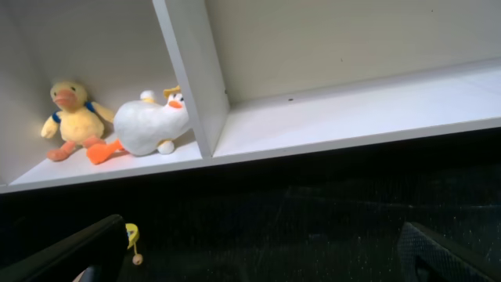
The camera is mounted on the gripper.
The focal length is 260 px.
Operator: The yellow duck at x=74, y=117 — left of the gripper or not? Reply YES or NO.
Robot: YES.
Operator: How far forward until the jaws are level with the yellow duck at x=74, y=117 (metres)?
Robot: 0.321 meters.
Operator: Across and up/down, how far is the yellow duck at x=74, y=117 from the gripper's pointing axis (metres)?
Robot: 0.299 meters left / 0.088 meters down.
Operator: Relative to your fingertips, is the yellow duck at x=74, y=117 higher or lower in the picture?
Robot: Higher.
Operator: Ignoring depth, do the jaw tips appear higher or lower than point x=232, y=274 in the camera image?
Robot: Higher.
